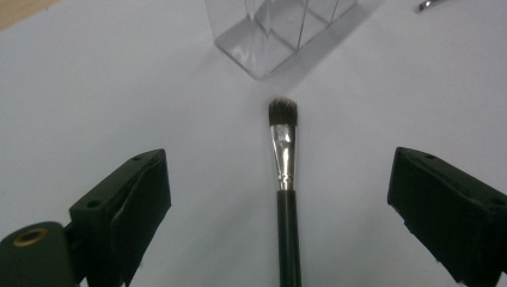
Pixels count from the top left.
### 3 cm wide hole, the silver ferrule near (282,130) pass or not
yes

### How far apart are the thick black brush handle near (286,195) and the silver ferrule near (282,130) in real space, point to point? A rough figure will do. Tell me briefly.
Estimated: 4 cm.

### What's the physical length of the silver ferrule near (282,130)? A rough figure will do. Tell me briefly.
Around 4 cm, longest side.

